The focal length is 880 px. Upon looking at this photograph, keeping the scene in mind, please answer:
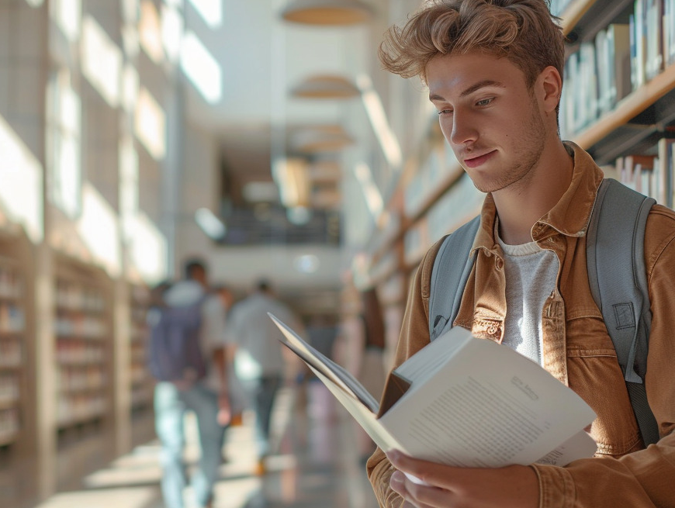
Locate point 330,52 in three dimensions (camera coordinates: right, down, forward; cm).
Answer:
(-19, -565, 2481)

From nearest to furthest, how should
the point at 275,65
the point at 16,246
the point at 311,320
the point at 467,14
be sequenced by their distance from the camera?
1. the point at 467,14
2. the point at 16,246
3. the point at 275,65
4. the point at 311,320

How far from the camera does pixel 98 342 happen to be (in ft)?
46.0

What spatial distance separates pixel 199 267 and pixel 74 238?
244 inches

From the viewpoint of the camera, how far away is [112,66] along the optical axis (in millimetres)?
15142

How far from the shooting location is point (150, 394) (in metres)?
16.7

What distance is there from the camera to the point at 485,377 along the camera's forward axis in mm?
1016

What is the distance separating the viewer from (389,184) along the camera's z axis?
14199 mm

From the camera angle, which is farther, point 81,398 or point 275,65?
point 275,65

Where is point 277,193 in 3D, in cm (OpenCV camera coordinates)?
(-270, -271, 3947)

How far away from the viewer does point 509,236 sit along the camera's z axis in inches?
54.9

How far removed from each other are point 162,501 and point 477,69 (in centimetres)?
565

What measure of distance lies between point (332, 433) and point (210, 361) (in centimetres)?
495

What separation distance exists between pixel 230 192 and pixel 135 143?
1910 cm

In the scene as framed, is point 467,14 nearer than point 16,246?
Yes

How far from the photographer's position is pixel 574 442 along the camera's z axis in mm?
1103

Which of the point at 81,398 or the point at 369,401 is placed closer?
the point at 369,401

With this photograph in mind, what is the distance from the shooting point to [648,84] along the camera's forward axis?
2317 millimetres

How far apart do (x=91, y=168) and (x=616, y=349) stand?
569 inches

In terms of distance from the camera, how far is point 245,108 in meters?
24.9

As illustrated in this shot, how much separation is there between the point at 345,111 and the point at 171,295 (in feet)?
70.8

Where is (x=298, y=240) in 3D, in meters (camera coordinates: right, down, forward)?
(-1.30, -0.44, 29.13)

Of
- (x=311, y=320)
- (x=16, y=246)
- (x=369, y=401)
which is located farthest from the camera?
(x=311, y=320)
